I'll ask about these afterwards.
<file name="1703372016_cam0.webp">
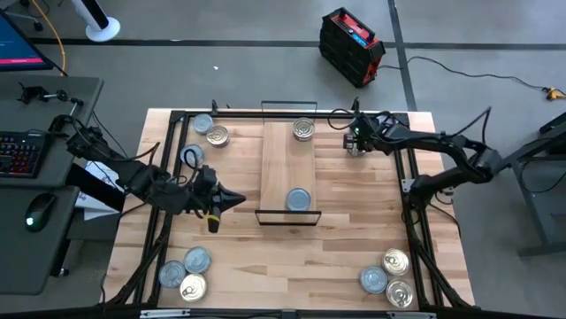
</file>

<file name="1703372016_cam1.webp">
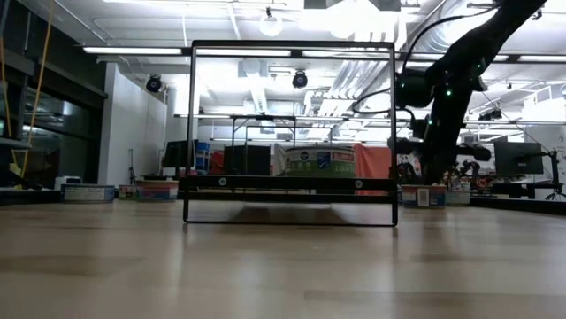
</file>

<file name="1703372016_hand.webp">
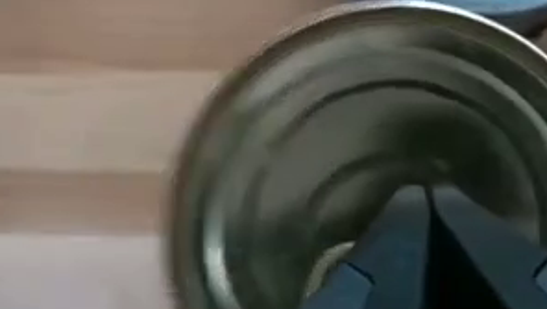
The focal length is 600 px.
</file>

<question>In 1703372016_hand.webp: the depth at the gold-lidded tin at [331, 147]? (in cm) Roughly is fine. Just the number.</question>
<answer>12</answer>
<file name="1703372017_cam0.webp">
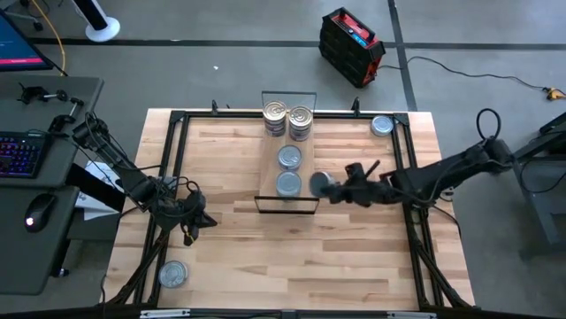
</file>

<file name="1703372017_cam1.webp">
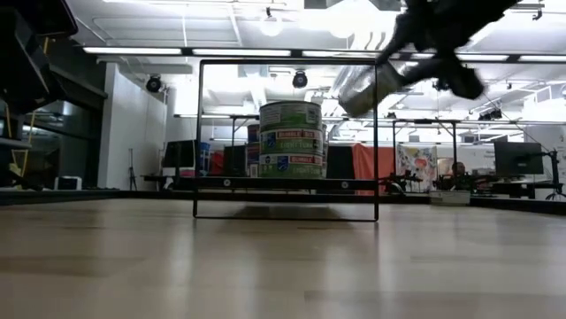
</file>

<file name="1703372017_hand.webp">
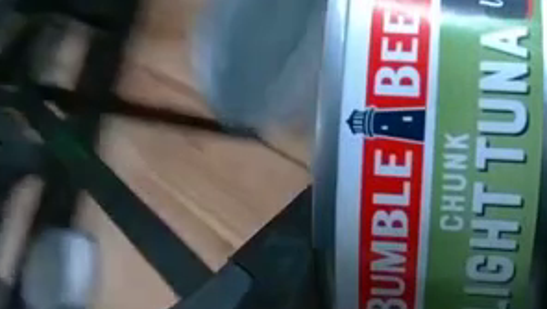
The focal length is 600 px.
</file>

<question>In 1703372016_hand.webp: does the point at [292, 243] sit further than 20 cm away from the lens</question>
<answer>no</answer>
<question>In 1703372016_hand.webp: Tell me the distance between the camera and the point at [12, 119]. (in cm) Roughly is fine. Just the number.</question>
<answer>18</answer>
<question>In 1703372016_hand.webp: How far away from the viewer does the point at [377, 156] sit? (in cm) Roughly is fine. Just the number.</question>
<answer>12</answer>
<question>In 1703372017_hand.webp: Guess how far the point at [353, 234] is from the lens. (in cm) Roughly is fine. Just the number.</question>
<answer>8</answer>
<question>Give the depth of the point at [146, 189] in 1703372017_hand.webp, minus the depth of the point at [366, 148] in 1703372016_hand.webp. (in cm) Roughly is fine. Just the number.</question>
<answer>44</answer>
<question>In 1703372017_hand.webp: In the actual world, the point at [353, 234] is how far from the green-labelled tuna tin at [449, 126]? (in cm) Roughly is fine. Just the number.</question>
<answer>2</answer>
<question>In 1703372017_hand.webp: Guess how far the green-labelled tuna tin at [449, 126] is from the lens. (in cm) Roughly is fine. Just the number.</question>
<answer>7</answer>
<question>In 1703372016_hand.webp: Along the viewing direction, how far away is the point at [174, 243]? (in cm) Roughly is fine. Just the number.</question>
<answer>12</answer>
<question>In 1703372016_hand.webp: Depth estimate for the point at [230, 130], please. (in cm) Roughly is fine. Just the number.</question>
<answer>12</answer>
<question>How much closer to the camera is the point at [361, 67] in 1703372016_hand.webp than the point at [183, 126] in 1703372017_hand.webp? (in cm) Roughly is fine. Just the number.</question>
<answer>41</answer>
